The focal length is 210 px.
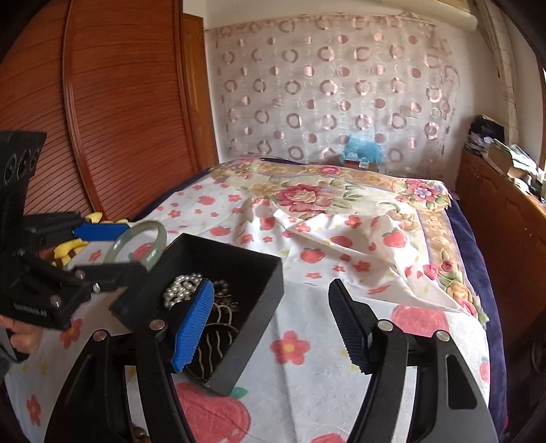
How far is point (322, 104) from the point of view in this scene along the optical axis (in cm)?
162.2

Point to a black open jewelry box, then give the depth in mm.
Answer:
(238, 273), 214 mm

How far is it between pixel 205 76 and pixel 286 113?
0.96 meters

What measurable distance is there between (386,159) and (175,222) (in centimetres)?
173.1

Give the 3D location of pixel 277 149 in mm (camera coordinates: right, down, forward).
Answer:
(47, -713, 2020)

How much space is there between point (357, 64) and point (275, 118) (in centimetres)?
93.0

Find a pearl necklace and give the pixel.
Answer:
(182, 287)

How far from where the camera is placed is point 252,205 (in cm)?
89.2

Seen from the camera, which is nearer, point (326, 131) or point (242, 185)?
point (242, 185)

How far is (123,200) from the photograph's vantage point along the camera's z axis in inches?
32.40

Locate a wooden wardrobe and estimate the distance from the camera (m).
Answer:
(117,118), 0.686 m

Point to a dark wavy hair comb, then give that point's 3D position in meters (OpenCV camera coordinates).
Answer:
(220,328), at (-0.050, 0.103, 0.181)

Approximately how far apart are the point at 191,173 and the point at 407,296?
1.29 m

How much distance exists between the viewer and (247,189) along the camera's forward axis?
1.10 metres

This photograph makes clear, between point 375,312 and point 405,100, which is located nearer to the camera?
point 375,312

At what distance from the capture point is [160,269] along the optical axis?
8.10 inches

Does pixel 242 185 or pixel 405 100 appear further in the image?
pixel 405 100

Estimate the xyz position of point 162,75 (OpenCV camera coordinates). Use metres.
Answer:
(-0.594, -0.806, 0.836)

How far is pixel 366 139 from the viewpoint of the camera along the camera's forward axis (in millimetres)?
1660

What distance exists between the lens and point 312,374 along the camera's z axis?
0.474 feet

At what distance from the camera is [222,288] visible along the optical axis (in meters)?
0.22
